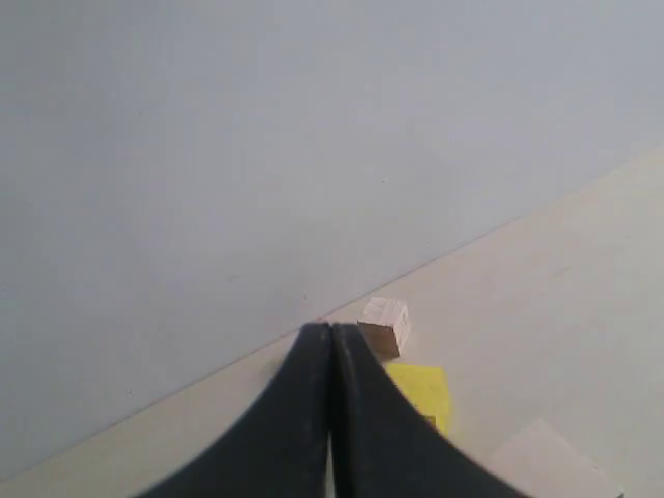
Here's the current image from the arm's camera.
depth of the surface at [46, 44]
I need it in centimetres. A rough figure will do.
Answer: about 48 centimetres
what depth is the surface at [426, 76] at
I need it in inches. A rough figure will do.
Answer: about 26 inches
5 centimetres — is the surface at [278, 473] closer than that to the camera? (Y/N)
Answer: N
